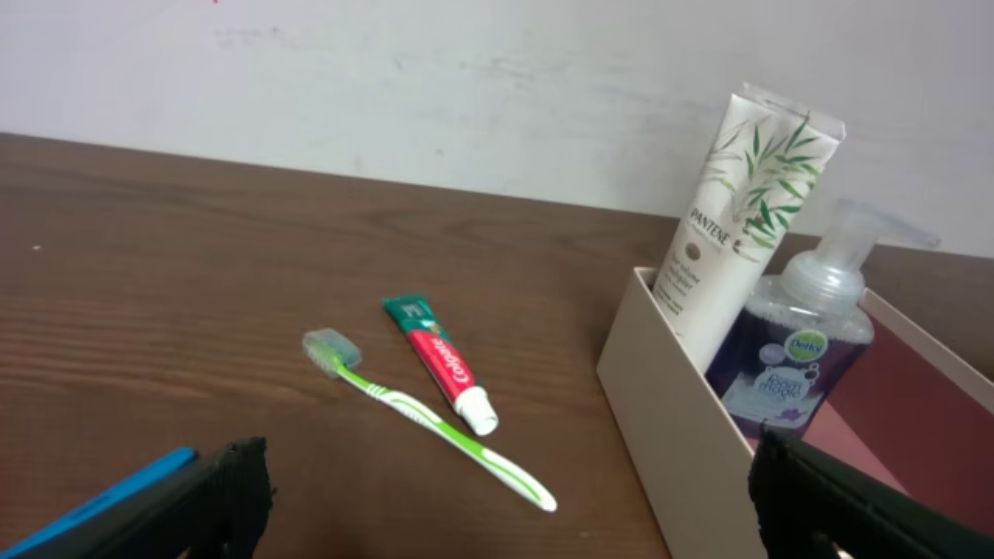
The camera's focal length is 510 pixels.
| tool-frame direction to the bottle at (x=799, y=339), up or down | Down |
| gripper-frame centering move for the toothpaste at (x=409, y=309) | 0.07 meters to the left and 0.11 meters down |
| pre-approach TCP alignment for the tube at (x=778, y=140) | 0.13 meters to the right and 0.03 meters up |
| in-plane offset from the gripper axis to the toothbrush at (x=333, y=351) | 0.11 meters to the left and 0.11 meters down |
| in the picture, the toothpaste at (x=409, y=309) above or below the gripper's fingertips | Above |
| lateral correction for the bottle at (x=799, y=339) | Right |
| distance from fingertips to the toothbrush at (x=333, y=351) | 0.25 meters |
